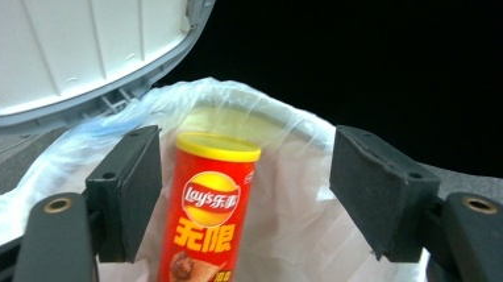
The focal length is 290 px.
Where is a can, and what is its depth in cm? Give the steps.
Position in the image: (211, 216)
Edge pixels: (169, 205), (244, 215)
Apparent span = √((244 − 169)² + (215 − 205)²) = 76 px
Real span ≈ 6.0 cm
Distance = focal length × real span / apparent span = 290 × 6.0 / 76 = 22.9 cm
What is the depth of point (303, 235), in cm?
25.3
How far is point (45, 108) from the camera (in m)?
0.182
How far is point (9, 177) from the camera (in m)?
1.330
